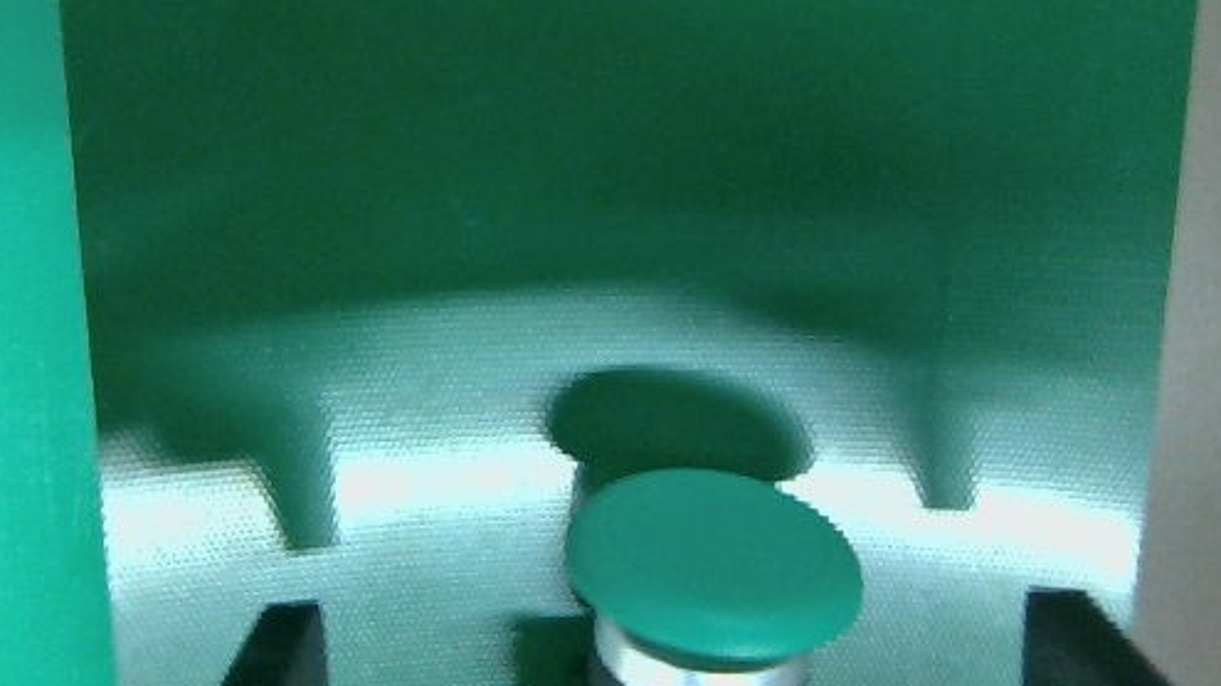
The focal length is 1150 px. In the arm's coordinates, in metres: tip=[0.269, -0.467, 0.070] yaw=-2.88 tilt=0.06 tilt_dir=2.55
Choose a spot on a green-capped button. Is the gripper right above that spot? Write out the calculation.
Green-capped button: pixel (711, 566)
Going straight down, the gripper lands at: (666, 623)
Offset right in the picture ≈ 0.005 m
Offset up in the picture ≈ 0.014 m
Picture right, in the arm's axes = (cos(yaw), sin(yaw)) = (cos(-2.88), sin(-2.88)) = (-0.966, -0.259)
Picture up, in the arm's axes = (-sin(yaw), cos(yaw)) = (0.259, -0.966)
Move = offset right × picture right + offset up × picture up = 0.005 × (-0.966, -0.259) + 0.014 × (0.259, -0.966) = (-0.001, -0.015) m
Target = tip + move = (0.269, -0.467) + (-0.001, -0.015) = (0.268, -0.482) m
Distance to move = √((-0.001)² + (-0.015)²) = 0.015 m
Lined up (within 0.02 m)? 0.015 < 0.02, so yes
